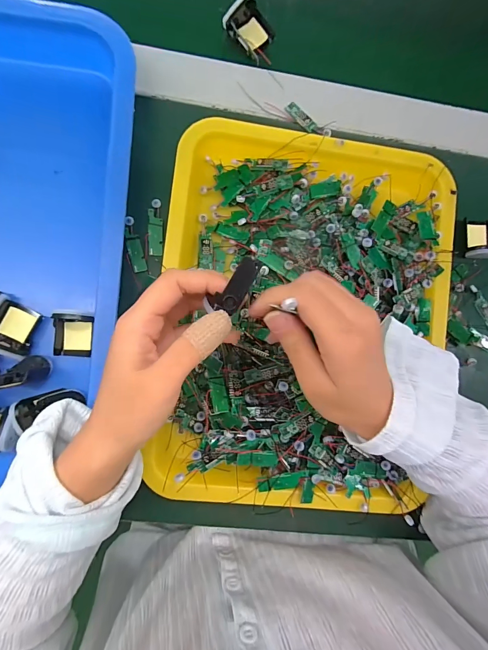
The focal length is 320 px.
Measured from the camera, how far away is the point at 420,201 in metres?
0.319

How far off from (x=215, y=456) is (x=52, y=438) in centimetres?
11.5

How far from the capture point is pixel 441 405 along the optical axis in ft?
0.753

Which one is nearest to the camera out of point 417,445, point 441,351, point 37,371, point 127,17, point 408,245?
point 417,445

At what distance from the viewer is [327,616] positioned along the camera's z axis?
0.211 m

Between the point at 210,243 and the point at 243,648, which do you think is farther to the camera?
the point at 210,243

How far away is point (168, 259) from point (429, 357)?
0.739ft

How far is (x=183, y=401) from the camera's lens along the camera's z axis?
29.8cm

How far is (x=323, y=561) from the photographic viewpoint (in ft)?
0.852

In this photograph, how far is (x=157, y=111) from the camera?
1.041 ft

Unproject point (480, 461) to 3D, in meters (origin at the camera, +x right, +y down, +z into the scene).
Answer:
(0.169, 0.097, 0.232)

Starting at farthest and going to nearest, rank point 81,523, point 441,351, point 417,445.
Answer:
point 441,351, point 417,445, point 81,523

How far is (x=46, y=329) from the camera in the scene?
11.40 inches

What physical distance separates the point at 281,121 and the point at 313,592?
40.6 cm

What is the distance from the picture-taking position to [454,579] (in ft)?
0.797

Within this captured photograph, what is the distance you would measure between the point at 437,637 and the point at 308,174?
0.356m

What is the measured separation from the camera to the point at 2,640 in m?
0.199

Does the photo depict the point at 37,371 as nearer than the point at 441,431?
No

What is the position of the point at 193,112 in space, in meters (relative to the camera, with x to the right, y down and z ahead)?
(-0.051, -0.215, 0.328)

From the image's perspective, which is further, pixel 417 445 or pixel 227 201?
pixel 227 201

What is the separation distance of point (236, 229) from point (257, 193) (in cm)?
3.8

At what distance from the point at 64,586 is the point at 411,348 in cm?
30.0

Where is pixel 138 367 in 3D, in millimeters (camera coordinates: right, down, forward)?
(-57, 23, 176)
